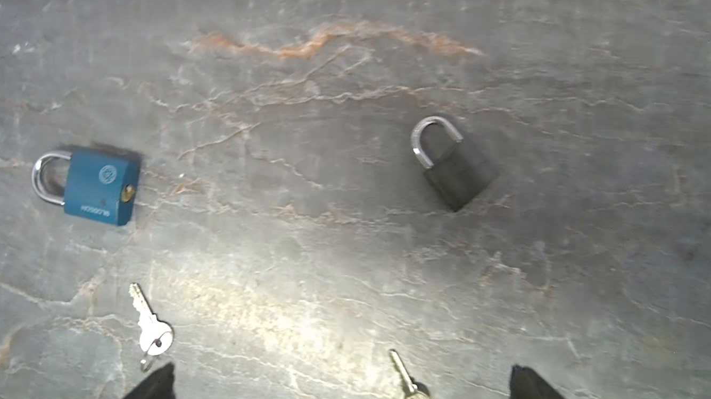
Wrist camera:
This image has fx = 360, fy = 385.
**Question:** Left or right: which way does the grey padlock seen at (459, 177) travel to reach the blue padlock seen at (100, 186) in this shot?
**Answer:** left

**Question:** With fingers that open to 70 millimeters, is the grey padlock seen at (459, 177) narrow enough for the gripper to close around it?
**Answer:** Yes.

